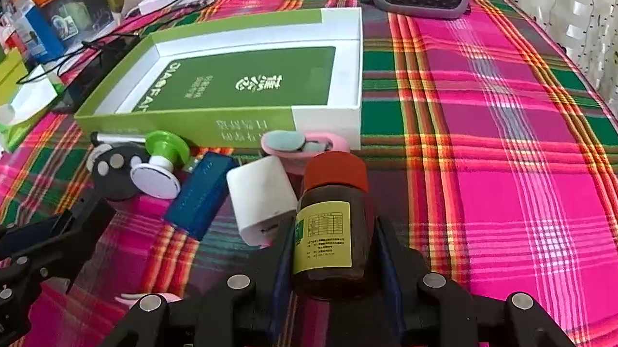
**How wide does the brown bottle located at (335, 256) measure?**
1.1 inches

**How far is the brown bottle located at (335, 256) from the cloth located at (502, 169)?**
5.1 inches

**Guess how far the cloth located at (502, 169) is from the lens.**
6.4 inches

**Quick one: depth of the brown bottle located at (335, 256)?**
3.5 inches

